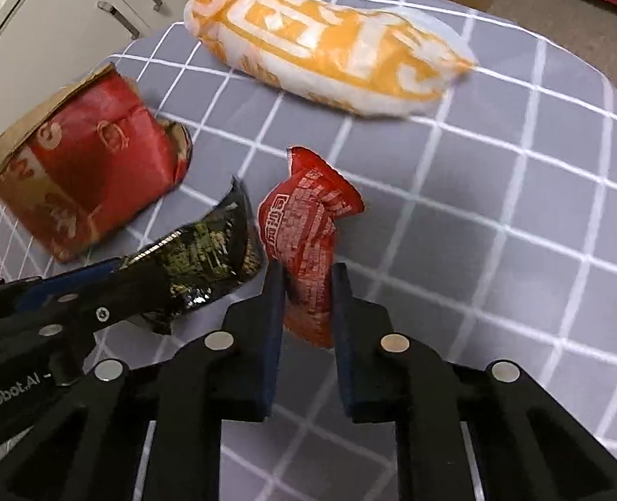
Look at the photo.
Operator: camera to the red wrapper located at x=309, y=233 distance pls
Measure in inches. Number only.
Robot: 4.8
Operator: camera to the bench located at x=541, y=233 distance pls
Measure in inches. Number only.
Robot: 4.6
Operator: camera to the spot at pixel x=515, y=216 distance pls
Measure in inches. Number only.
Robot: 4.8
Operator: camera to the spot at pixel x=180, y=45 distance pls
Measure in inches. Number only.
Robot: 7.7
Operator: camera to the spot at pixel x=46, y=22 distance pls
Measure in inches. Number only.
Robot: 13.4
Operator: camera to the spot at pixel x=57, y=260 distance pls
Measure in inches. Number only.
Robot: 7.3
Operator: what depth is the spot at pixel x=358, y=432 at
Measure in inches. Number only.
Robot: 5.1
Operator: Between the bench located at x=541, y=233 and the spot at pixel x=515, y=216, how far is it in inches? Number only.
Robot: 0.5
